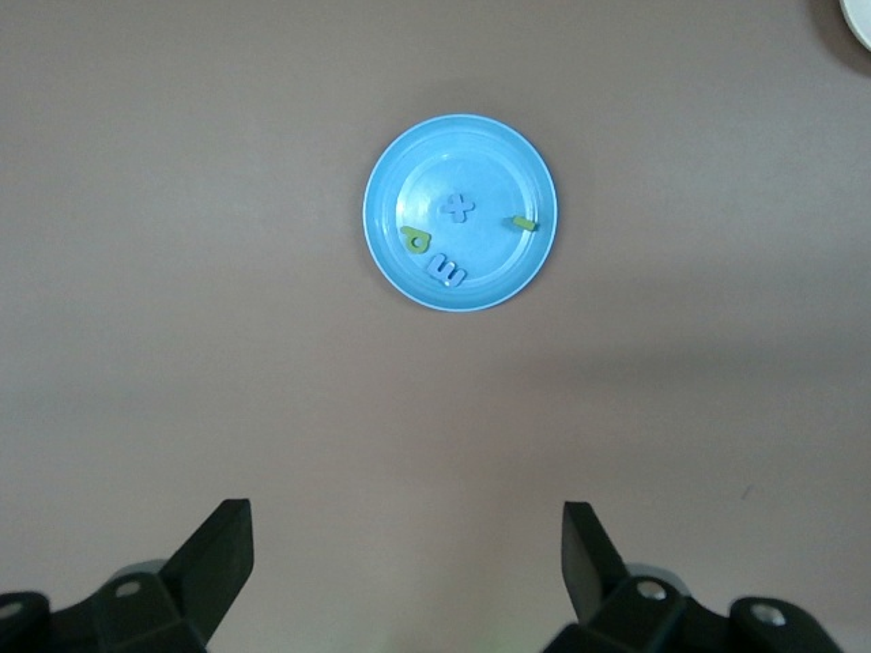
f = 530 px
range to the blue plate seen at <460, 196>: 0.557 meters
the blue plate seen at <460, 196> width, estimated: 0.199 meters
